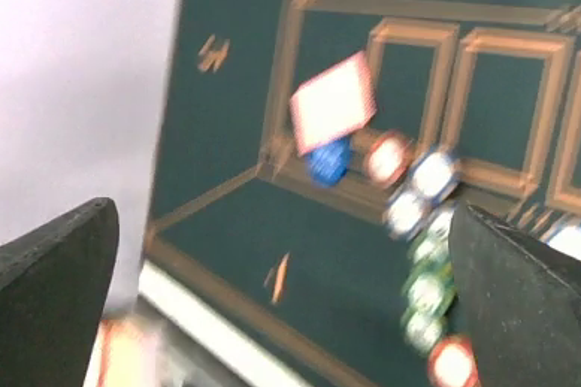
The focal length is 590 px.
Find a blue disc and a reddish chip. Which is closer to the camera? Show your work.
Blue disc: pixel (330, 159), depth ~ 55.0 cm
Reddish chip: pixel (453, 371), depth ~ 43.4 cm
Depths: 43.4 < 55.0
Closer to the camera: reddish chip
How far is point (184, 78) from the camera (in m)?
0.74
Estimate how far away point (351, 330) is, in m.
0.53
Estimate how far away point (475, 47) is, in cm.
45.0
